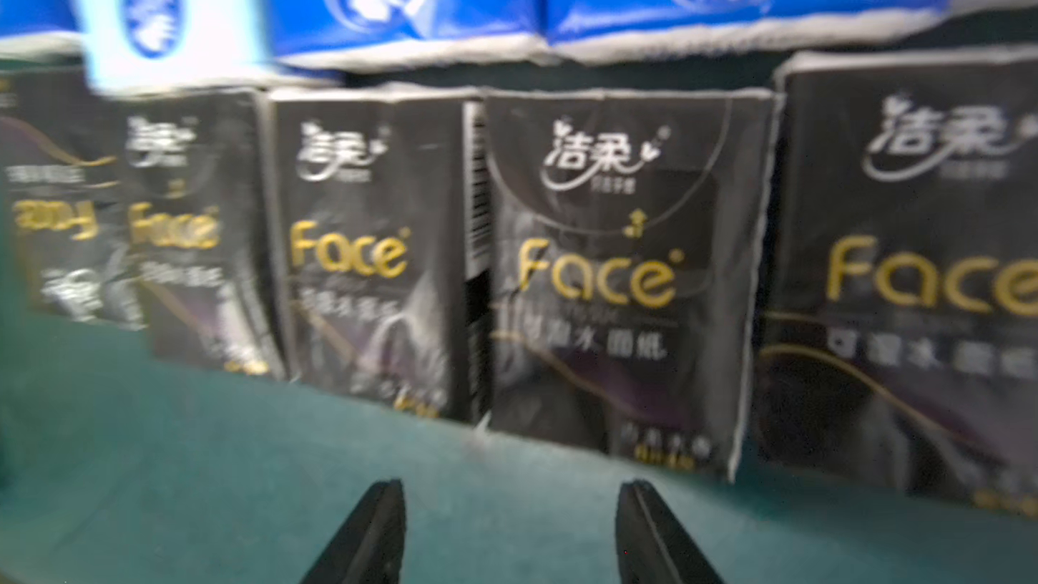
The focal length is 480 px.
From the camera's view, to reach the black Face packet near (629, 175), which way must the black tissue packet near (42, 113) travel horizontally?
=> Right
Which way must the black Face packet near (629, 175) move to reach the box near (376, 154), left or right?
=> Left
camera-relative depth of the black tissue packet near (42, 113) versus the black Face packet near (629, 175): farther or closer?
=> Farther
Is the black Face packet near (629, 175) less wide than 20 mm? (Y/N)
=> N
